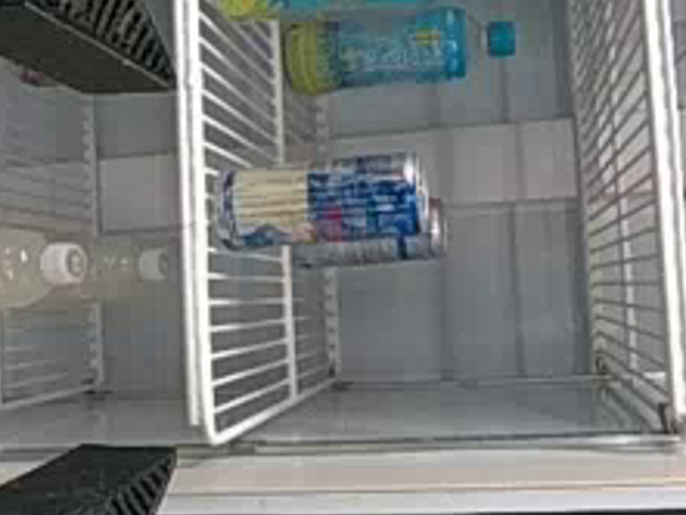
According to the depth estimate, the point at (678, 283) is 36.1 centimeters from the camera.
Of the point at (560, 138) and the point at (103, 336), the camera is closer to the point at (560, 138).
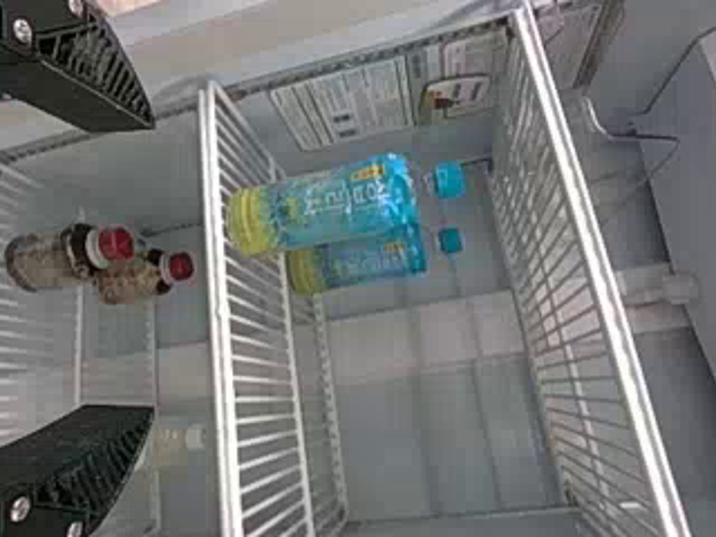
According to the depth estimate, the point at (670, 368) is 62.4 centimeters from the camera.
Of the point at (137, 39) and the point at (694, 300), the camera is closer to the point at (137, 39).
